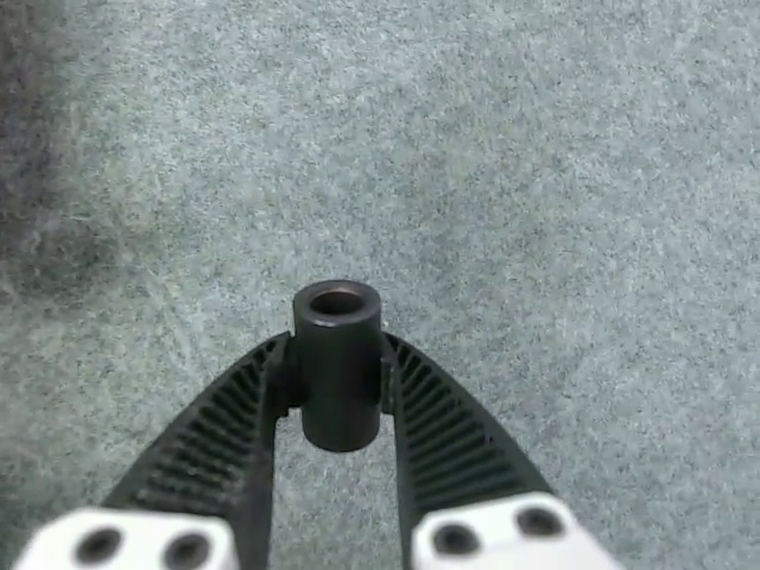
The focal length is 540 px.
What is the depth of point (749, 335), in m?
0.313
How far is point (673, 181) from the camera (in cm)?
31.8
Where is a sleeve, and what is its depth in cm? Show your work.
Location: (337, 392)
Edges: (339, 279), (339, 451)
Apparent size = 451 - 279 = 172 px
True size ≈ 4.3 cm
Depth = focal length × true size / apparent size = 540 × 4.3 / 172 = 13.5 cm
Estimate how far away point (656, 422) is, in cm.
28.7
